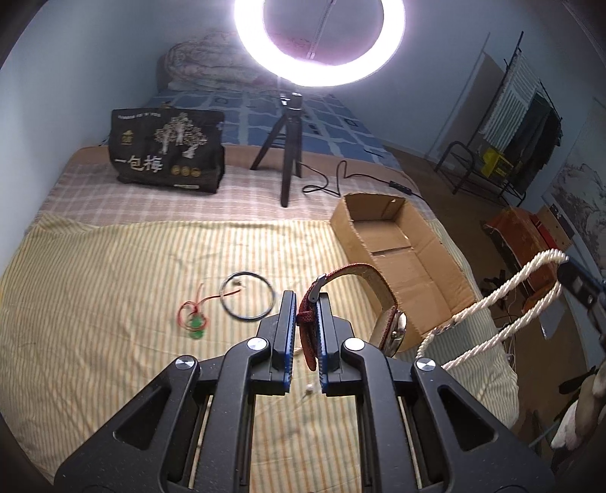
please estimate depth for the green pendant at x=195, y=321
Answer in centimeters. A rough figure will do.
~24 centimetres

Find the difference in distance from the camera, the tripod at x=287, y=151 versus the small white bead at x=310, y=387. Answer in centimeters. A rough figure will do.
~16 centimetres

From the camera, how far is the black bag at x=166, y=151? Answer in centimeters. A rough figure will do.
~33 centimetres

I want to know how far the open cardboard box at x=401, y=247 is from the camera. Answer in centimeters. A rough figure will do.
~42 centimetres

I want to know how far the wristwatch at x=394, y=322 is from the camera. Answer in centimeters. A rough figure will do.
~11 centimetres

